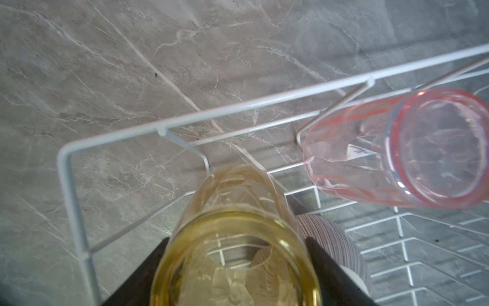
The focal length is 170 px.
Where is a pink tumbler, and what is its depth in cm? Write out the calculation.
Pixel: (399, 151)
Opposite edges: (396, 97), (396, 205)
Size in pixels = 205 − 97 = 108 px
Physical size ≈ 6.1 cm
Distance = focal length × physical size / size in pixels = 170 × 6.1 / 108 = 9.6 cm
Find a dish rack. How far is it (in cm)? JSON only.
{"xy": [364, 81], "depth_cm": 9.0}
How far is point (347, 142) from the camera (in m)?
0.120
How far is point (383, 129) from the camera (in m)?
0.097
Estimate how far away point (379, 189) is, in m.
0.106
